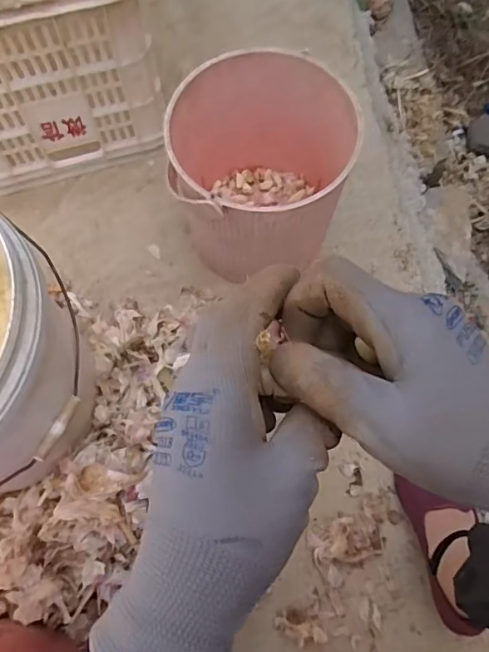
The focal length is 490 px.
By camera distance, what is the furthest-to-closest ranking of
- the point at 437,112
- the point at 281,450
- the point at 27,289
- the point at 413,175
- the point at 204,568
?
1. the point at 437,112
2. the point at 413,175
3. the point at 27,289
4. the point at 281,450
5. the point at 204,568

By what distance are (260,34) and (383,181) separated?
0.416 meters

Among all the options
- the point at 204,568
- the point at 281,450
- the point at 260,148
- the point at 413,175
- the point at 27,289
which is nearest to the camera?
the point at 204,568

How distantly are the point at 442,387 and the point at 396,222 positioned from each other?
714mm

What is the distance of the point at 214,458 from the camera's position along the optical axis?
0.610 ft

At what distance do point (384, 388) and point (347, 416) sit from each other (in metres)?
0.018

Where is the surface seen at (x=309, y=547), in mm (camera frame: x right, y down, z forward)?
(88, 300, 667)

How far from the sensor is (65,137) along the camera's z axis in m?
0.826

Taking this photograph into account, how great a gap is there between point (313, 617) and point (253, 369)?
0.579 m

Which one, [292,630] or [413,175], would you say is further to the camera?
[413,175]

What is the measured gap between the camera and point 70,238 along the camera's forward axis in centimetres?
83.6

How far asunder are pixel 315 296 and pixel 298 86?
58.0 centimetres

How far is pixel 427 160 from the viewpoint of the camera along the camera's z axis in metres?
1.039

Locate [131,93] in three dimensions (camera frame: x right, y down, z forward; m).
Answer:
(-0.180, -0.372, 0.789)

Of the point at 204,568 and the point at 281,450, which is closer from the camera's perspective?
the point at 204,568

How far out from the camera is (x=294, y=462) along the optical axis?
19.8 cm

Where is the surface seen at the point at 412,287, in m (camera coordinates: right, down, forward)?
(0.271, -0.062, 0.794)

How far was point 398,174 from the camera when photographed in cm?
92.2

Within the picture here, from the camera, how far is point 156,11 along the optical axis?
1021 millimetres

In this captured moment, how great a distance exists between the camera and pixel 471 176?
1.221 m

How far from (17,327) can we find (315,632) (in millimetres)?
515

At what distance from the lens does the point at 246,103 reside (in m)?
0.739

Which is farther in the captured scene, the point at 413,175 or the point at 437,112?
the point at 437,112
